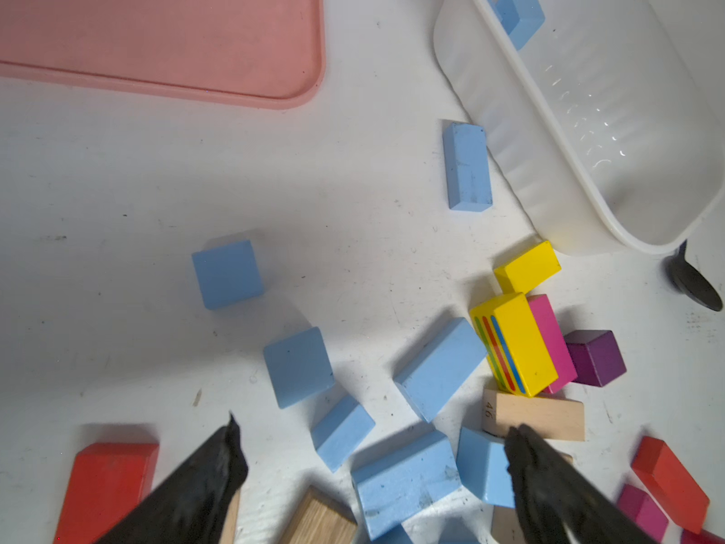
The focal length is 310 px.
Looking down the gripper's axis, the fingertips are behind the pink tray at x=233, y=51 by 17.6 centimetres.
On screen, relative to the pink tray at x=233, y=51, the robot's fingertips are lower.
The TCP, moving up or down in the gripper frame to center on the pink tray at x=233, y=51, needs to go 11.5 centimetres up.
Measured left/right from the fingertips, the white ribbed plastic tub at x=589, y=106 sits 21.5 centimetres to the right.
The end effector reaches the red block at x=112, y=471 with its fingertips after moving 11.6 centimetres to the left, 5.0 centimetres down and 2.0 centimetres forward.
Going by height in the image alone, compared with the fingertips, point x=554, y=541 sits lower.
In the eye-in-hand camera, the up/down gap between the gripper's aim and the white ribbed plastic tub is 8.3 centimetres up.
